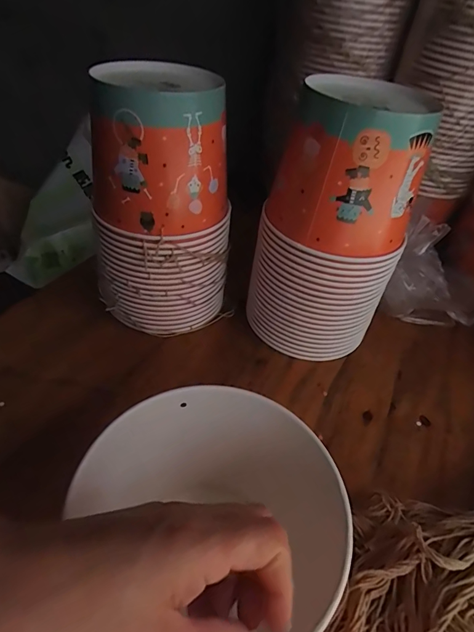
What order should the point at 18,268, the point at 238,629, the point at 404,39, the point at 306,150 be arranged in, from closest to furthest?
the point at 238,629 < the point at 306,150 < the point at 404,39 < the point at 18,268

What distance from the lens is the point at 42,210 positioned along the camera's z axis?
859mm

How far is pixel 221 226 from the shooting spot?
1.518ft

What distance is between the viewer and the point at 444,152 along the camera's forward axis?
0.542m

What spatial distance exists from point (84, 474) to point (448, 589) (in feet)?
0.856

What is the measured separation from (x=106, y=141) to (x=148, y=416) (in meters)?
0.260

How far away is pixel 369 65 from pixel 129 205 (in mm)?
376

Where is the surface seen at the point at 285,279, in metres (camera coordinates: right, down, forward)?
(0.055, -0.041, 0.456)

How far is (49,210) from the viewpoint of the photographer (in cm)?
86.2

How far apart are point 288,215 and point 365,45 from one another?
28.5 cm

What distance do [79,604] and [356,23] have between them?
0.614m

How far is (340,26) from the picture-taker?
19.41 inches

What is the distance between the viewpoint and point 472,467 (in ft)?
1.368

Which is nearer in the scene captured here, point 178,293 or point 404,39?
point 178,293

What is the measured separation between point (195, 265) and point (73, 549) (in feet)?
1.102

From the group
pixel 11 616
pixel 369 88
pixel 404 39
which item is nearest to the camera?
pixel 11 616

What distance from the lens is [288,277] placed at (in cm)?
45.3

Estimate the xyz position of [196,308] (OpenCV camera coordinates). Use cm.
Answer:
(-5.1, -1.0, 50.4)

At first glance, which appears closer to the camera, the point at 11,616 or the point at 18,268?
the point at 11,616

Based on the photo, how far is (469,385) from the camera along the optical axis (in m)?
0.500

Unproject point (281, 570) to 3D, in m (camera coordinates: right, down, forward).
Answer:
(0.020, 0.116, 0.183)

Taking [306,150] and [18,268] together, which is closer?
[306,150]

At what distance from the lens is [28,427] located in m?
0.407
